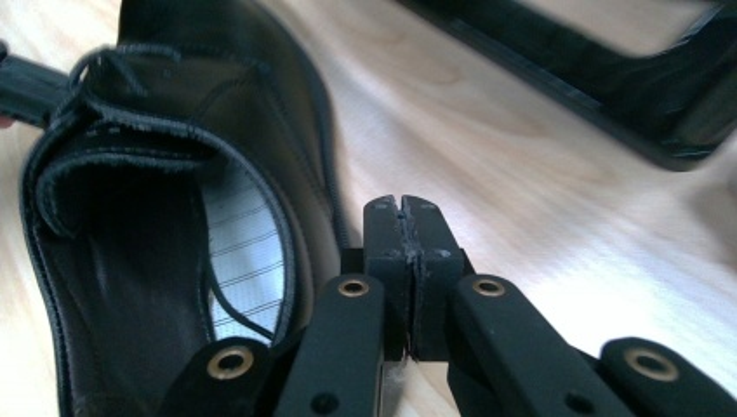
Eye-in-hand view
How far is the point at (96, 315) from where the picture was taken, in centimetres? 19.7 cm
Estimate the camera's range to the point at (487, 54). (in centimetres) 18.6 cm
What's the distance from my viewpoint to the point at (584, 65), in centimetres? 16.3 cm
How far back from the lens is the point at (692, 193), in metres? 0.146 m
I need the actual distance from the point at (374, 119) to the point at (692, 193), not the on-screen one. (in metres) 0.140 m
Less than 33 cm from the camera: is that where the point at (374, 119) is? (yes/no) Yes
